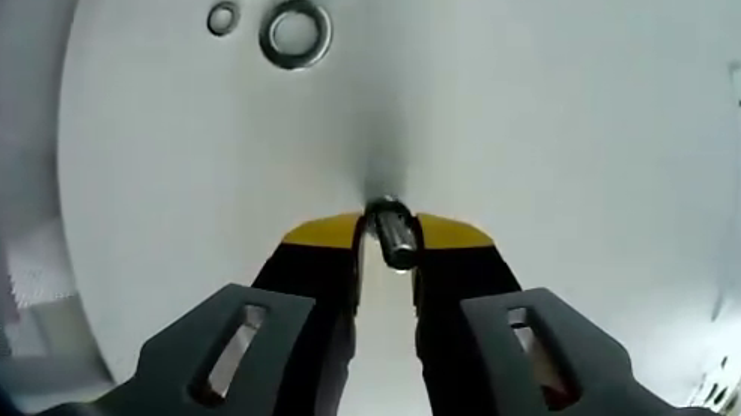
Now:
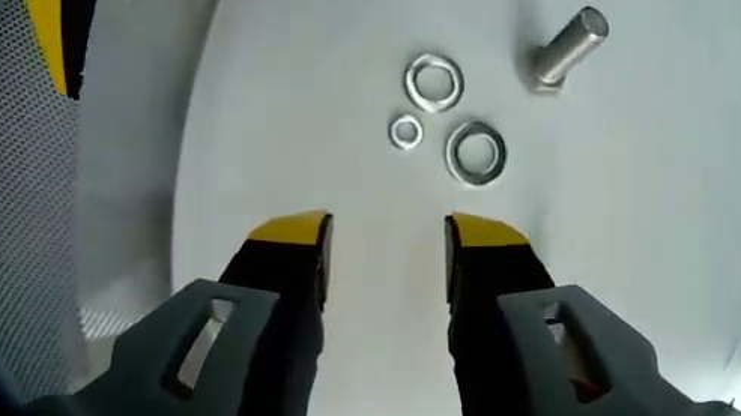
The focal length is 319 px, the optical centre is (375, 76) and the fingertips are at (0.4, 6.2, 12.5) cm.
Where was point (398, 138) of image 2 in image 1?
[214, 27]
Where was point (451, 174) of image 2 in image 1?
[266, 58]
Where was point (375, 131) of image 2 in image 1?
[195, 25]
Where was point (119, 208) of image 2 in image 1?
[22, 153]
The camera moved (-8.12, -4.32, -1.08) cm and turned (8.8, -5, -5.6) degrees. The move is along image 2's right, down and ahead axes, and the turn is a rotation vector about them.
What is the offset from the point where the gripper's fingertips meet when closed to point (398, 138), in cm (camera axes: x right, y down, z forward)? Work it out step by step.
Same point in image 1: (214, 27)
Lens distortion: too large to triangulate
Estimated depth ≈ 17.1 cm
Right of the camera = (x − centre x) × depth ÷ focal length = (398 − 375) × 17.1 ÷ 319 = 1.2 cm
Down from the camera = (y − centre y) × depth ÷ focal length = (138 − 76) × 17.1 ÷ 319 = 3.3 cm
From the fingertips = (right, down, depth) − fingertips = (1.2, 3.3, 17.1) − (0.4, 6.2, 12.5) = (0.8, -2.9, 4.6) cm
Is that point where the fingertips would close? no
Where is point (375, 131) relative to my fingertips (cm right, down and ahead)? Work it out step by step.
Same point in image 1: (195, 25)
Lens distortion: too large to triangulate
Estimated depth ≈ 17.3 cm
Right of the camera = (x − centre x) × depth ÷ focal length = (375 − 375) × 17.3 ÷ 319 = 0.0 cm
Down from the camera = (y − centre y) × depth ÷ focal length = (131 − 76) × 17.3 ÷ 319 = 3.0 cm
From the fingertips = (right, down, depth) − fingertips = (0.0, 3.0, 17.3) − (0.4, 6.2, 12.5) = (-0.4, -3.2, 4.8) cm
Is that point where the fingertips would close? no
